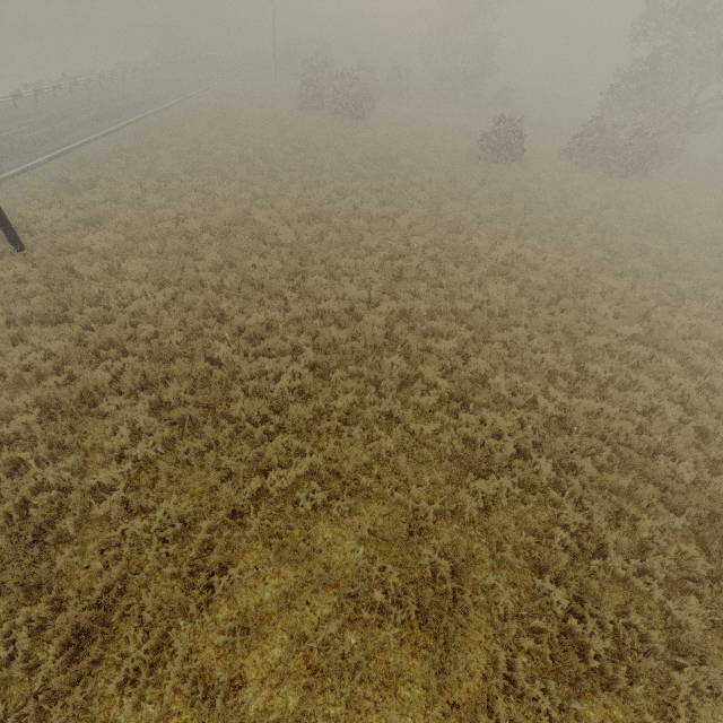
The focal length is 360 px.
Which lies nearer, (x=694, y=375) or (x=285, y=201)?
(x=694, y=375)

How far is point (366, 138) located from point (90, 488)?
26.9 meters

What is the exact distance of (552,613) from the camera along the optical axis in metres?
5.45

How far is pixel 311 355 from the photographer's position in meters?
8.88

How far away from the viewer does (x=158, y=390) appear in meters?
7.89

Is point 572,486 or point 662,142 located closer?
point 572,486

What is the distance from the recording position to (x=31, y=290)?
33.2 feet

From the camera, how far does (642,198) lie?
2016 cm

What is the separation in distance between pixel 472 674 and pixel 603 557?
3.04m

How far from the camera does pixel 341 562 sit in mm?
5969

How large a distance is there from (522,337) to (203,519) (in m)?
8.57

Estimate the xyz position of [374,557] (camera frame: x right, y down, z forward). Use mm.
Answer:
(218, 3295, 6078)

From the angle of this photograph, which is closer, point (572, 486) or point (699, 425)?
point (572, 486)

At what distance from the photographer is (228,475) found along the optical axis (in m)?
6.86

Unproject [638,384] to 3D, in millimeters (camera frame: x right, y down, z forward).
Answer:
(6971, 582, 9086)

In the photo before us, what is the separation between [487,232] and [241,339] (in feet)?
38.3

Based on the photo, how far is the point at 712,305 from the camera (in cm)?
1218

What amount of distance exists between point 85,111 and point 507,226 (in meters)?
28.1

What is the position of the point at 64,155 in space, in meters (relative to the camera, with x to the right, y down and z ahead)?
(-14.98, -10.42, 18.27)

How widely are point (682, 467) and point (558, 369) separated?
3160 mm

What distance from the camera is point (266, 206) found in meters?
15.9

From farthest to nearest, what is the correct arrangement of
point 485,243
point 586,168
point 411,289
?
point 586,168 → point 485,243 → point 411,289

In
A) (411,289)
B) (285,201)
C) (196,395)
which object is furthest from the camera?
(285,201)
